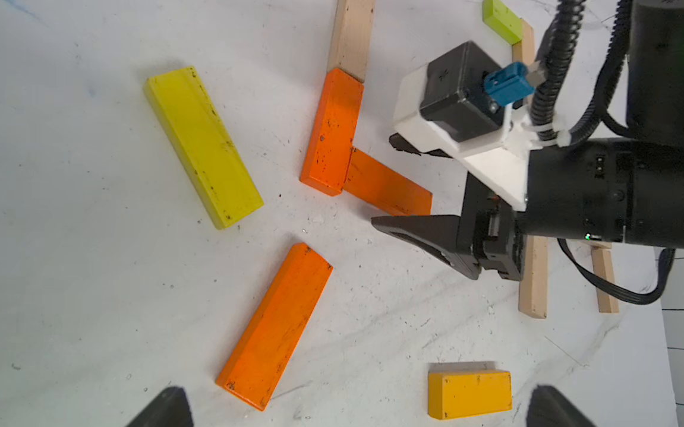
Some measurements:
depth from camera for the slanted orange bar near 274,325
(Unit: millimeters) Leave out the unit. 241
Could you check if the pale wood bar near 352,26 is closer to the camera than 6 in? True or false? false
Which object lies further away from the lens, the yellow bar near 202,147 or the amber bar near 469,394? amber bar
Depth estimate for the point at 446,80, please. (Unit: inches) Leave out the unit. 6.8
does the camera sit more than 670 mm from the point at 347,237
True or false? false
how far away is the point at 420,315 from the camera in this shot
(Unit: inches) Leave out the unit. 13.1
